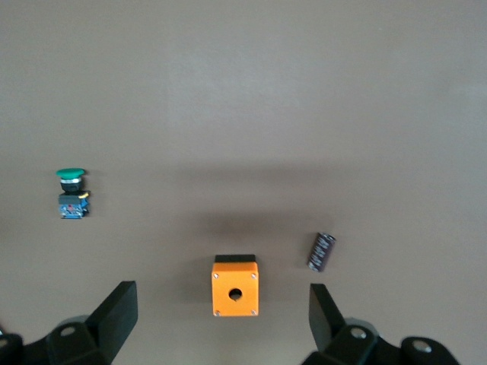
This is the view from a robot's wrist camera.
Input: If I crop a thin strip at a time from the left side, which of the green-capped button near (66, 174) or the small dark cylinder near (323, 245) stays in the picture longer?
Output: The small dark cylinder
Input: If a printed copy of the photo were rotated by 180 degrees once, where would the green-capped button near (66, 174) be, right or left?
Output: Right
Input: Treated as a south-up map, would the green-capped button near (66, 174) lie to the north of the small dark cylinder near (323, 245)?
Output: No
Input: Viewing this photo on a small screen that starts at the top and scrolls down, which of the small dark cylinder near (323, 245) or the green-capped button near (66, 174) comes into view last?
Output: The small dark cylinder
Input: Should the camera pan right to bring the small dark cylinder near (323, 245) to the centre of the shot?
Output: Yes
